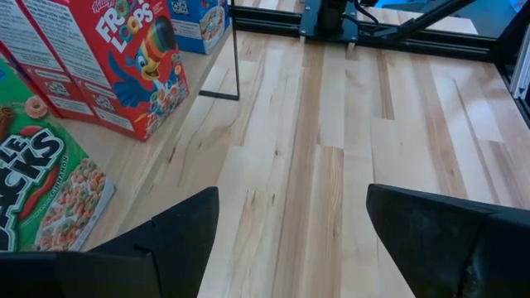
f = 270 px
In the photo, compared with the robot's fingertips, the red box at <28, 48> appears higher.
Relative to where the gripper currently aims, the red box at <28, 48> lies 17.1 cm to the left and 6.0 cm up.
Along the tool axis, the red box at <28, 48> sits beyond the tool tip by 9.4 cm.
